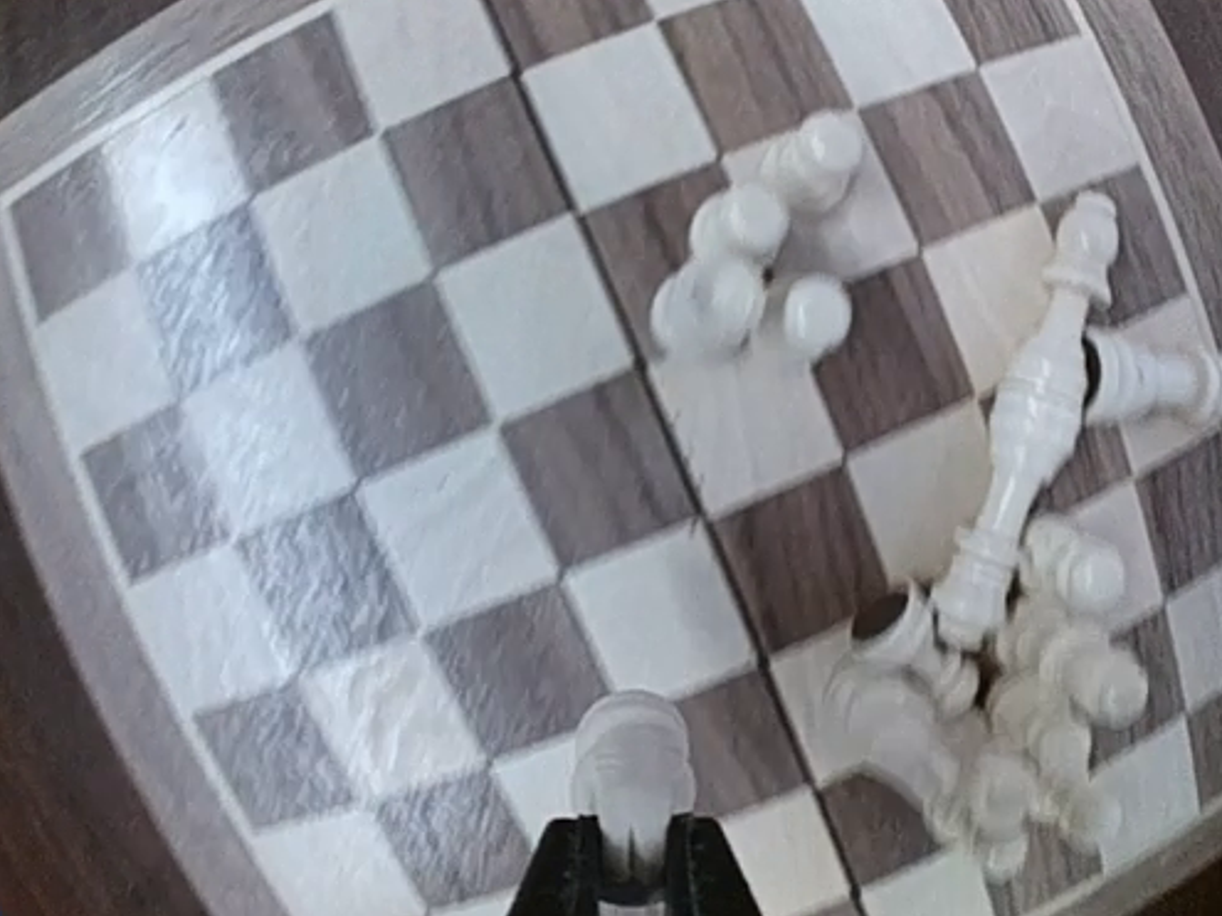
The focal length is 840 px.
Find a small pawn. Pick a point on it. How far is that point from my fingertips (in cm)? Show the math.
Where the fingertips would meet: pixel (630, 859), depth ≈ 9.2 cm
Small pawn: pixel (810, 164), depth ≈ 12.9 cm
Forward = object depth − fingertip depth = 12.9 − 9.2 = 3.7 cm
Right of the fingertips ≈ 3.0 cm
Down from the fingertips ≈ -9.4 cm
Total distance = √(forward² + right² + down²) = √(3.7² + 3.0² + (-9.4)²) = 10.5 cm
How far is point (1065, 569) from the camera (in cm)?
13.5
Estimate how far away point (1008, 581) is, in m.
0.142
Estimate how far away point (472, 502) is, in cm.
15.4
